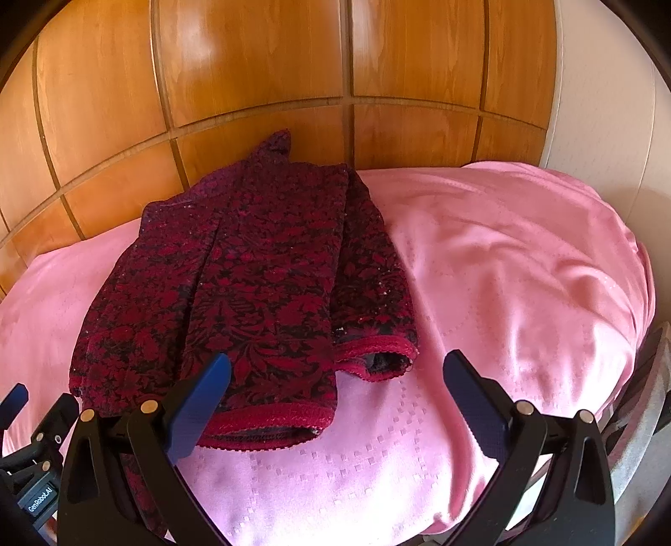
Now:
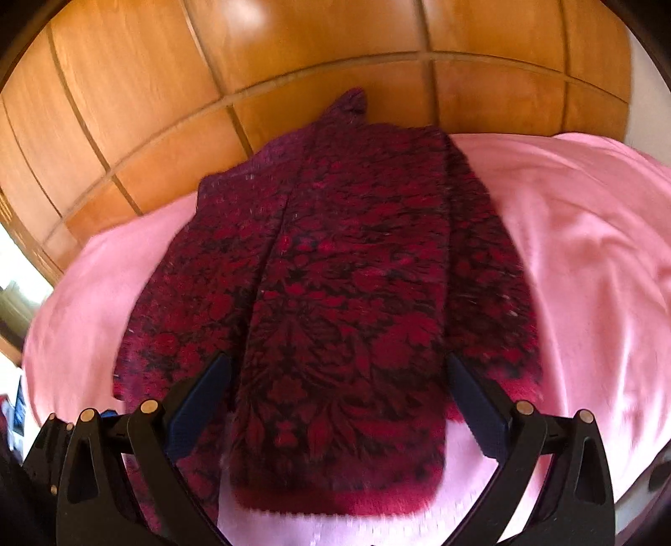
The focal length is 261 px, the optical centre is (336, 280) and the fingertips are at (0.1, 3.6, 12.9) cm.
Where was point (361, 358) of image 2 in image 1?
[268, 320]
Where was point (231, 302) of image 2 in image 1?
[177, 295]
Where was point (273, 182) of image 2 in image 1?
[207, 211]
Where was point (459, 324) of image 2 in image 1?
[343, 303]
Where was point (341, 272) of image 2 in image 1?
[256, 271]
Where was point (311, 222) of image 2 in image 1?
[236, 239]
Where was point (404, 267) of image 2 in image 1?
[301, 267]
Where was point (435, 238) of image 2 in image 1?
[327, 249]
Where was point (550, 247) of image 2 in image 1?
[434, 254]
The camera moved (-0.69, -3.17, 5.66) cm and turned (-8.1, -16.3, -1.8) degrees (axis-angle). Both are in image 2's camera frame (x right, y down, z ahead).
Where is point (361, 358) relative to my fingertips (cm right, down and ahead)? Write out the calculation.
In image 1: (268, 320)
Lens distortion: small
Corrected for the turn = (268, 320) rotated by (8.1, 16.3, 1.8) degrees = (344, 281)
Shift in y = 281 - 358 = -77 px
Pixels from centre = 281 - 280 = 1 px
Depth = (focal length * move down - pixels from centre * move ahead) / shift = (261 * (-3.17) - 1 * 5.66) / (-77) = (-827.37 - 5.66) / (-77) = -833.03 / (-77) = 10.8 cm
Right of the camera ~ 1.0 cm
Down from the camera ~ 3.4 cm
Offset = (right, down, depth) - fingertips = (1.0, 3.4, 10.8) - (0.1, 3.6, 12.9) = (0.9, -0.2, -2.1) cm
Between the fingers? yes
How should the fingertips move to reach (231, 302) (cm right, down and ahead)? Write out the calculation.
In image 1: (177, 295)
Lens distortion: large, but it mostly cancels out here
Corrected for the turn = (177, 295) rotated by (8.1, 16.3, 1.8) degrees = (266, 255)
Shift in y = 255 - 302 = -47 px
Pixels from centre = 255 - 280 = -25 px
Depth = (focal length * move down - pixels from centre * move ahead) / shift = (261 * (-3.17) - (-25) * 5.66) / (-47) = (-827.37 - (-141.5)) / (-47) = -685.87 / (-47) = 14.6 cm
Right of the camera ~ -6.3 cm
Down from the camera ~ 1.3 cm
Offset = (right, down, depth) - fingertips = (-6.3, 1.3, 14.6) - (0.1, 3.6, 12.9) = (-6.4, -2.3, 1.7) cm
Between the fingers? no
